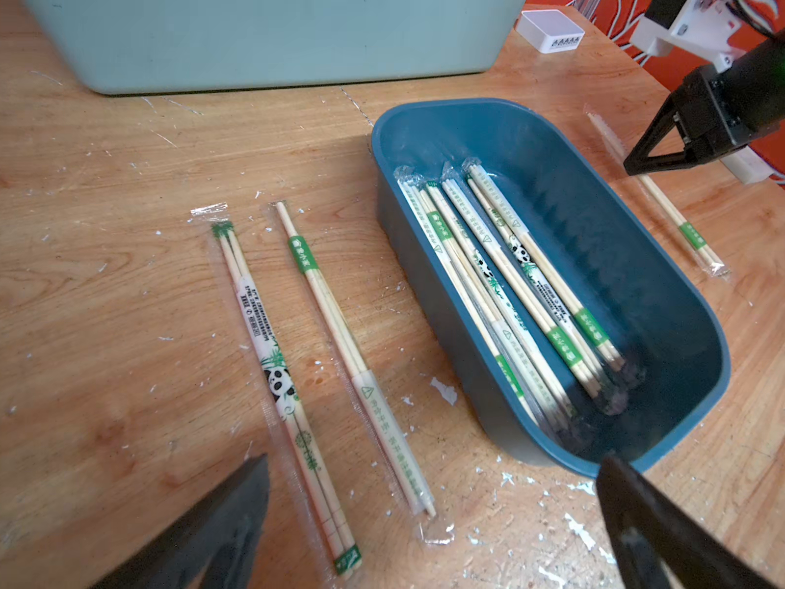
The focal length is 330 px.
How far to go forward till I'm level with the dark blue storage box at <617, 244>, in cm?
~17.4 centimetres

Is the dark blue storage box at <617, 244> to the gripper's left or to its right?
right

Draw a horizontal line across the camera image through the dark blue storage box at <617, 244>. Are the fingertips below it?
yes

